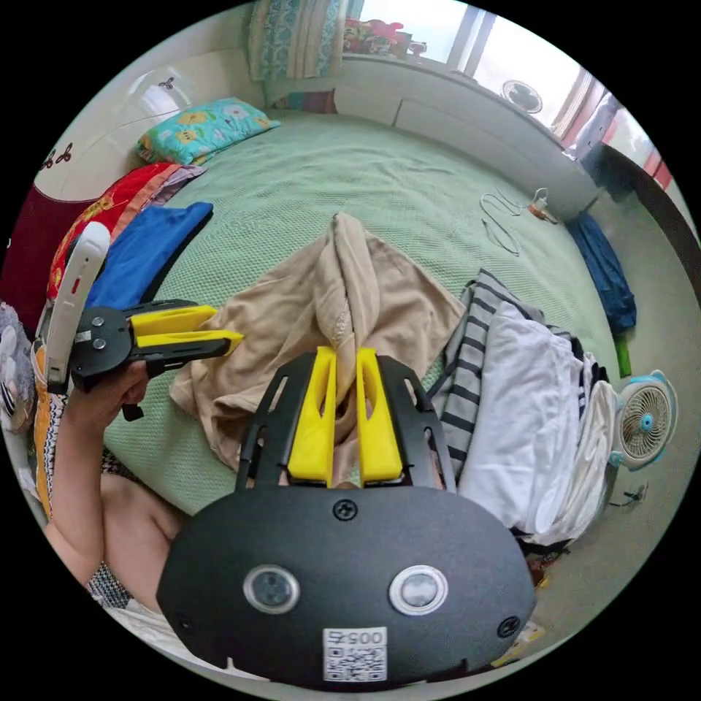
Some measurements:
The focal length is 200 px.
Depth-wise, which is further back, point 269,234 or point 405,172? Reply in plain English.
Answer: Ranking point 269,234 and point 405,172 by depth, the farther comes out as point 405,172.
Depth-wise, which is further back, point 407,276 or point 305,421? Reply in plain English.
Answer: Of point 407,276 and point 305,421, the more distant from the viewpoint is point 407,276.
From the camera's point of view, is point 502,450 more than 100 millimeters away? True or false?
Answer: true
If I'm looking through this camera, how far away is point 195,207? Reply in plain English.
Answer: In this image, the depth of point 195,207 is roughly 237 millimeters.
Find the distance between point 407,276 and point 428,285. Reply in plain English.
Answer: Measured in 3D, the distance from point 407,276 to point 428,285 is 28 millimeters.
